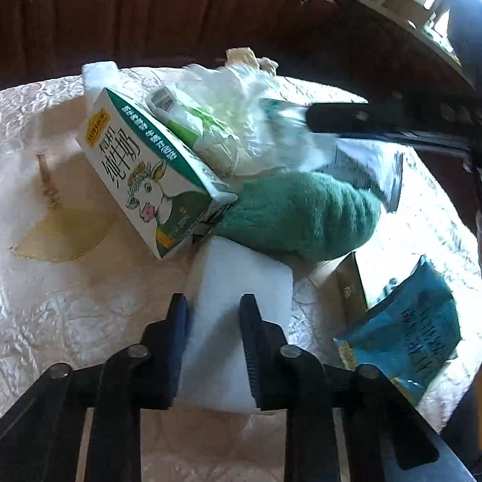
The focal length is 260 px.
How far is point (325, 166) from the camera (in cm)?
18.8
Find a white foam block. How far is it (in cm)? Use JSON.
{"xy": [226, 270], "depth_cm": 13.5}
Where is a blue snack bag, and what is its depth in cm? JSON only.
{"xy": [409, 334], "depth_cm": 11.3}
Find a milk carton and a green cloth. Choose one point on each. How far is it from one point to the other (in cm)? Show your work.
Milk carton: pixel (165, 189), depth ~ 13.2 cm
Green cloth: pixel (316, 216), depth ~ 14.7 cm
Offset in the image plane ~ 8.7 cm
Depth offset = 14.7 - 13.2 = 1.5 cm
Distance = sqrt(offset in the image plane**2 + depth offset**2) = sqrt(8.7**2 + 1.5**2) = 8.8 cm
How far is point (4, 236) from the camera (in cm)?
13.8
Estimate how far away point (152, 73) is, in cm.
26.1
